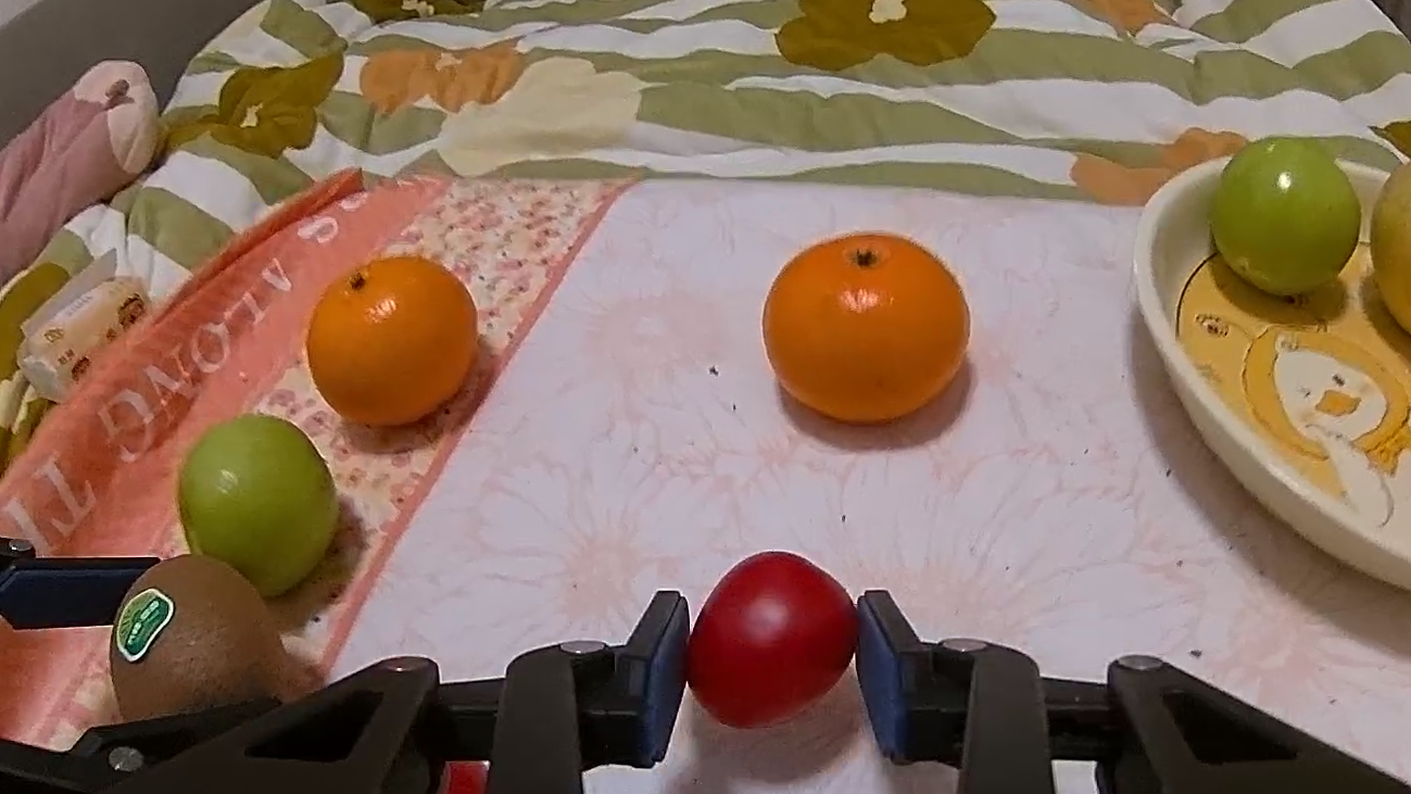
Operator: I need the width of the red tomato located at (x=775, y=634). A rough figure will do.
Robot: 3 centimetres
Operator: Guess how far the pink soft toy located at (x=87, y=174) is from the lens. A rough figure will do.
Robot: 69 centimetres
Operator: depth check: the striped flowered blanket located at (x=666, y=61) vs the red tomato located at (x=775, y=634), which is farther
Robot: The striped flowered blanket
